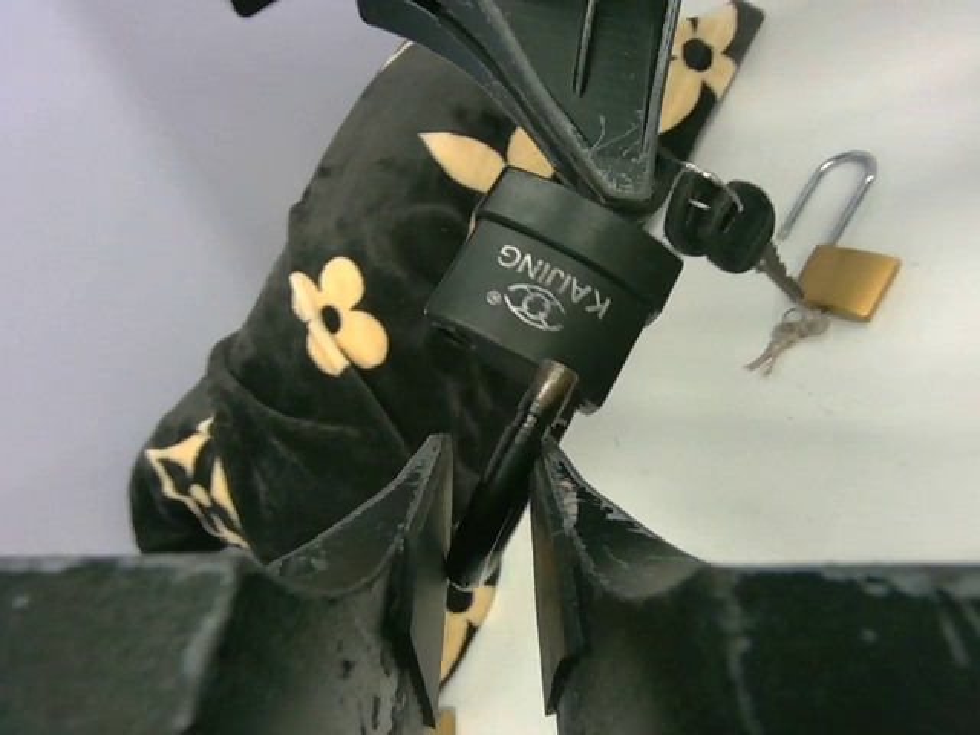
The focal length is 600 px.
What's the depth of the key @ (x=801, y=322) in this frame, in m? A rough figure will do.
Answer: About 0.42 meters
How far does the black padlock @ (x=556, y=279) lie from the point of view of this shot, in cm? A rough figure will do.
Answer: About 15 centimeters
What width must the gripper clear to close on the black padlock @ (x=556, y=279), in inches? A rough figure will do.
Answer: About 2 inches
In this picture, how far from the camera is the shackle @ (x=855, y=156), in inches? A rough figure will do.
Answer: About 17 inches
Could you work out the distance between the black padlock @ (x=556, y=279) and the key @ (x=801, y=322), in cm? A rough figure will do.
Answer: About 34 centimeters
